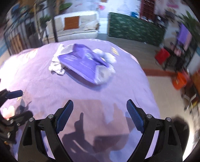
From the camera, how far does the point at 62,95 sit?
179 mm

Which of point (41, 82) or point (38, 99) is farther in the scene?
point (41, 82)

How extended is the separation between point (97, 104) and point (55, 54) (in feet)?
0.92

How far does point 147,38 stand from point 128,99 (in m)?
2.46

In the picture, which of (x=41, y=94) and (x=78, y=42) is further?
(x=78, y=42)

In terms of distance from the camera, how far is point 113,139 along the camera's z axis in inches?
4.39

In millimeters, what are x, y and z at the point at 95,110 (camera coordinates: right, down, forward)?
(-10, 63, 157)

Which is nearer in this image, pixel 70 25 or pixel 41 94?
pixel 41 94

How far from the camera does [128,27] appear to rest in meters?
1.58

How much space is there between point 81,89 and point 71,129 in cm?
10.6

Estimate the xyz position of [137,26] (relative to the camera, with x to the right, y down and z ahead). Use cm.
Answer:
(101.5, -148.5, 152.6)

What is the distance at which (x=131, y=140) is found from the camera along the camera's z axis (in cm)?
10.5

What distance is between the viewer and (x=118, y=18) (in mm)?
1448

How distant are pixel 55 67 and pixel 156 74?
1429 mm

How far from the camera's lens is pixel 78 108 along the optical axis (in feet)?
0.52

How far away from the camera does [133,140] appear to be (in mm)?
105

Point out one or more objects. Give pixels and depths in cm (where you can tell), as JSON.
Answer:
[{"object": "tiled floor", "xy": [168, 93]}, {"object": "bag", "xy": [81, 61], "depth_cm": 20.8}, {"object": "white sofa", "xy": [77, 30], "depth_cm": 114.9}]

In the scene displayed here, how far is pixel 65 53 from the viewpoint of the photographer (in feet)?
0.71
